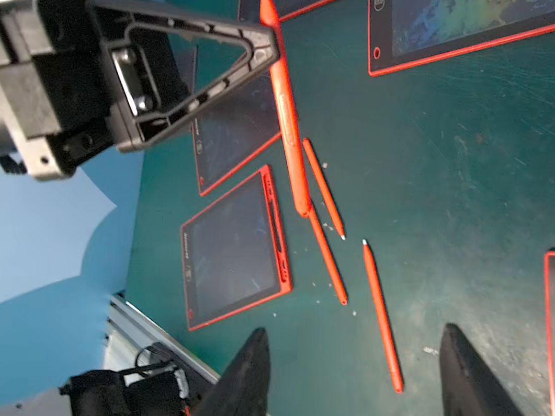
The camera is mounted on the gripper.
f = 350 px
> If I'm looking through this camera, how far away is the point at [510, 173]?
~9.1 in.
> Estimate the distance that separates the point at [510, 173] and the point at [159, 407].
~19.1 in.
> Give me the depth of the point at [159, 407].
~20.2 in.
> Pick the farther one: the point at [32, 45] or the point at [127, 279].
The point at [127, 279].
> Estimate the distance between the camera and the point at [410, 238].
~11.7 in.
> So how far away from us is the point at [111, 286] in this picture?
~30.8 in.
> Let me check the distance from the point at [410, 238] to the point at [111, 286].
~25.6 in.
